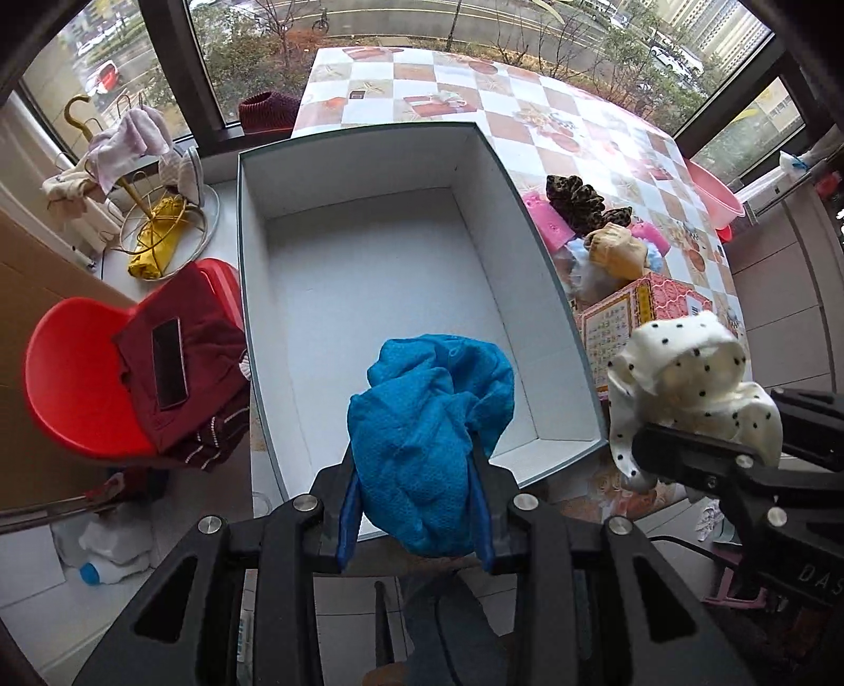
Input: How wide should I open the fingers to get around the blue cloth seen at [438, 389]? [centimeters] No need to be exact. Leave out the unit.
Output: 4
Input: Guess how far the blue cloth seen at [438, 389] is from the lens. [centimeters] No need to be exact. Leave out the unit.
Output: 10
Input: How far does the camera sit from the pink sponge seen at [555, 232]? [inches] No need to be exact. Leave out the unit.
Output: 12
